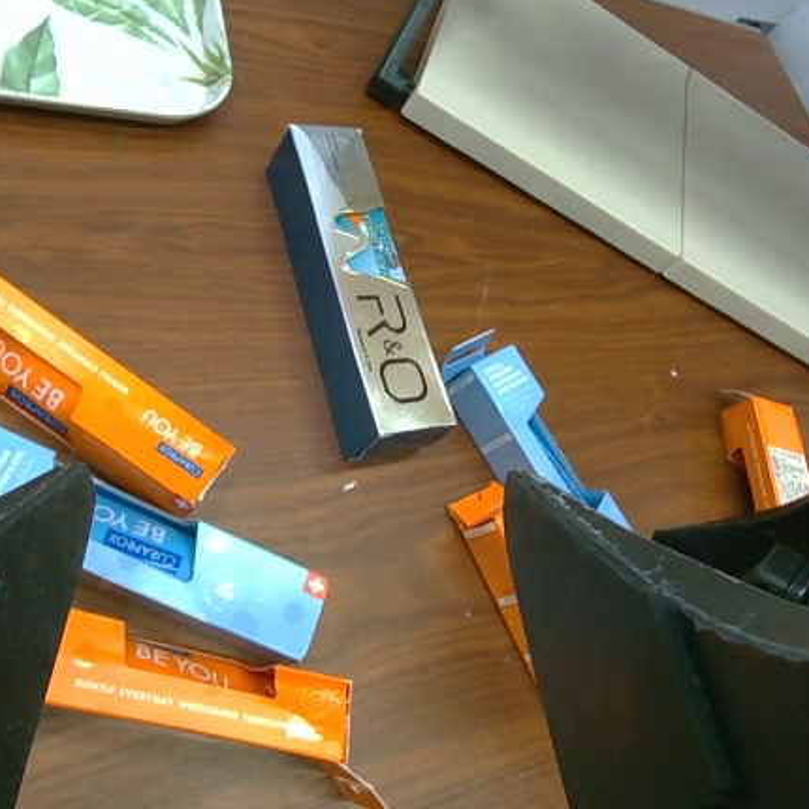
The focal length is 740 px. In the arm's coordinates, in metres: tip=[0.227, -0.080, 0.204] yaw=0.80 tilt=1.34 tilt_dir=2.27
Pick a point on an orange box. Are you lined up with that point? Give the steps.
Orange box: pixel (117, 676)
Spot straight below the gripper: (144, 612)
Offset right in the picture ≈ -0.010 m
Offset up in the picture ≈ -0.025 m
Picture right, in the arm's axes = (cos(yaw), sin(yaw)) = (cos(0.80), sin(0.80)) = (0.697, 0.717)
Picture up, in the arm's axes = (-sin(yaw), cos(yaw)) = (-0.717, 0.697)
Move = offset right × picture right + offset up × picture up = -0.010 × (0.697, 0.717) + (-0.025) × (-0.717, 0.697) = (0.011, -0.025) m
Goal = tip + move = (0.227, -0.080) + (0.011, -0.025) = (0.238, -0.105) m
Length of the move = √(0.011² + (-0.025)²) = 0.027 m
Lined up (within 0.02 m)? 0.027 ≥ 0.02, so no
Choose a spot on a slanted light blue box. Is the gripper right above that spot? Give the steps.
Slanted light blue box: pixel (497, 396)
Spot straight below the gripper: (144, 612)
Offset right in the picture ≈ 0.175 m
Offset up in the picture ≈ 0.121 m
Picture right, in the arm's axes = (cos(yaw), sin(yaw)) = (cos(0.80), sin(0.80)) = (0.697, 0.717)
Picture up, in the arm's axes = (-sin(yaw), cos(yaw)) = (-0.717, 0.697)
Move = offset right × picture right + offset up × picture up = 0.175 × (0.697, 0.717) + 0.121 × (-0.717, 0.697) = (0.035, 0.210) m
Goal = tip + move = (0.227, -0.080) + (0.035, 0.210) = (0.262, 0.130) m
Length of the move = √(0.035² + 0.210²) = 0.213 m
Lined up (within 0.02 m)? 0.213 ≥ 0.02, so no
